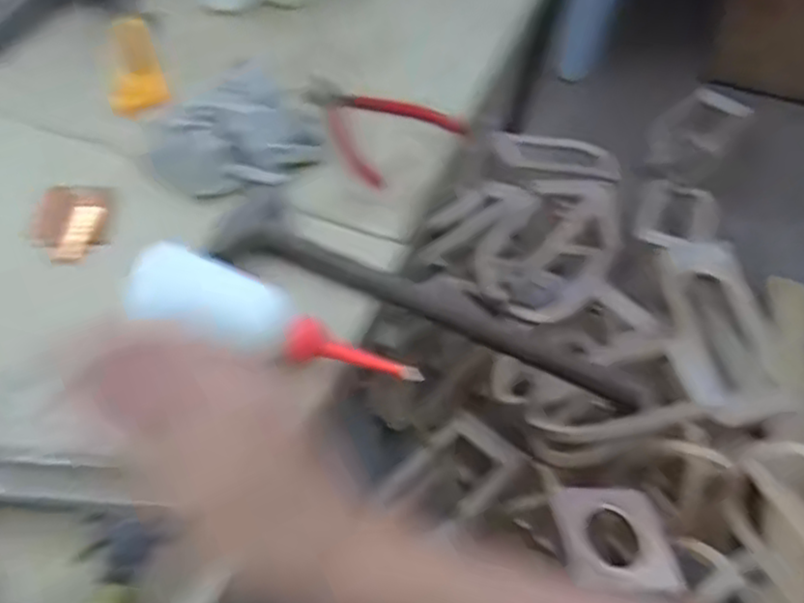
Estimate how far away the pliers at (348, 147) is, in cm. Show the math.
Edge pixels: (306, 90), (466, 134)
Real size across the view ≈ 14.6 cm
Apparent size = √((466 - 306)² + (134 - 90)²) = 166 px
Focal length ≈ 760 px
Distance = focal length × real size / apparent size = 760 × 14.6 / 166 = 66.8 cm
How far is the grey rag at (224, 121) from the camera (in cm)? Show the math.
Edge pixels: (154, 177), (283, 93)
Real size across the view ≈ 12.8 cm
Apparent size = √((283 - 154)² + (177 - 93)²) = 154 px
Distance = focal length × real size / apparent size = 760 × 12.8 / 154 = 63.2 cm
